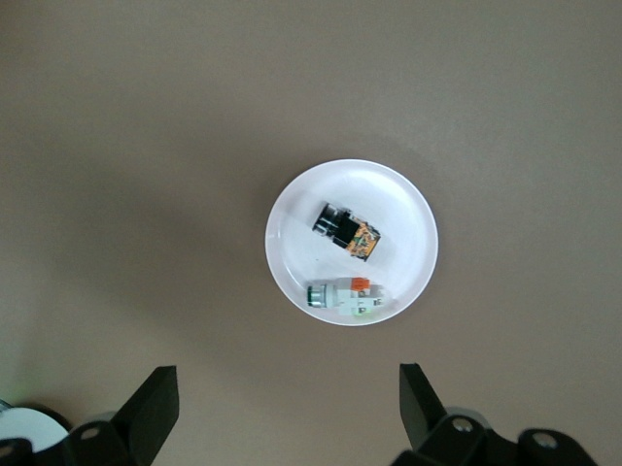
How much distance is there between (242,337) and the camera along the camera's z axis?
0.465 meters

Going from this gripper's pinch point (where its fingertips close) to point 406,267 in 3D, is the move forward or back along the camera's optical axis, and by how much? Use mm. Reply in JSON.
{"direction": "forward", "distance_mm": 249}

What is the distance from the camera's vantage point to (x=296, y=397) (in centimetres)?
47.3

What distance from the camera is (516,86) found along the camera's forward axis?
1.203 feet

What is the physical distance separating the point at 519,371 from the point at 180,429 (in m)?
0.439

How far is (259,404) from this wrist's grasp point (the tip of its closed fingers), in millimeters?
362

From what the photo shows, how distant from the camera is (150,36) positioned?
404 mm

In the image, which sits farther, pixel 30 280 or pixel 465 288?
pixel 30 280

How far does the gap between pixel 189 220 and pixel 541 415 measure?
0.471 metres

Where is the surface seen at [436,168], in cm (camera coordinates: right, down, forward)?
(12.9, -6.9, 39.3)

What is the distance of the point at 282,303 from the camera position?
0.449m

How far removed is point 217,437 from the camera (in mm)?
503

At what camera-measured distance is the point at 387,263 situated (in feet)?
1.363

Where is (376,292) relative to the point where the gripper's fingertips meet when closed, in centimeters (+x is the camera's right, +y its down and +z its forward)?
(8.0, 0.4, 24.9)

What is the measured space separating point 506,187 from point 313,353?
0.942 feet

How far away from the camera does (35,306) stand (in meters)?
0.499

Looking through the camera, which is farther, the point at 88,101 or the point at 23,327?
the point at 23,327

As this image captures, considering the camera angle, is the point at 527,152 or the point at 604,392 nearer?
the point at 527,152

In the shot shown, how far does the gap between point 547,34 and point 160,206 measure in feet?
1.449

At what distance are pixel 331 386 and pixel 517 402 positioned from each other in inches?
8.55

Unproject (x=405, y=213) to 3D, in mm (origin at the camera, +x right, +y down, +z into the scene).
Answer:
(98, -23, 401)

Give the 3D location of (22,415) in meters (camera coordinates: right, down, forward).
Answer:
(-0.405, 0.252, 0.521)

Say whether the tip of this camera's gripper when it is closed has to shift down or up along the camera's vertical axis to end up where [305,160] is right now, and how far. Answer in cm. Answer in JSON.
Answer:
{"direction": "up", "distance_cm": 14.0}

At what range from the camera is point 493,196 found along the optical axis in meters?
0.391

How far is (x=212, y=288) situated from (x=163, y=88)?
236 millimetres

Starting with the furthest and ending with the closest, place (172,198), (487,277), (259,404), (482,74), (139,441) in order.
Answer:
(259,404) → (172,198) → (487,277) → (482,74) → (139,441)

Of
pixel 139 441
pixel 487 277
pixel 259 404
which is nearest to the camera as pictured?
pixel 139 441
